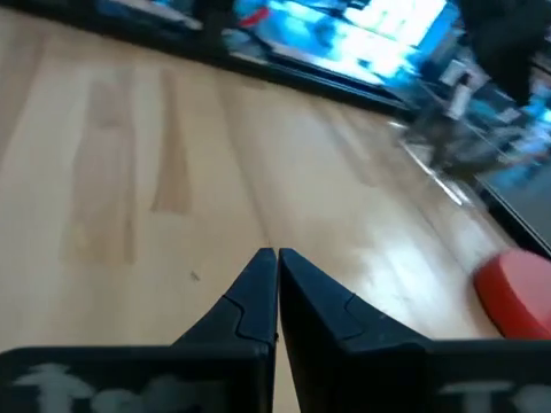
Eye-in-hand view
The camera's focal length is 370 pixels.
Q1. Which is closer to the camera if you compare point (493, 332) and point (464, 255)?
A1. Point (493, 332).

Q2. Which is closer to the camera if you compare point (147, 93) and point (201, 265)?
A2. Point (201, 265).

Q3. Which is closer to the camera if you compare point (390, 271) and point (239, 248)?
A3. Point (239, 248).

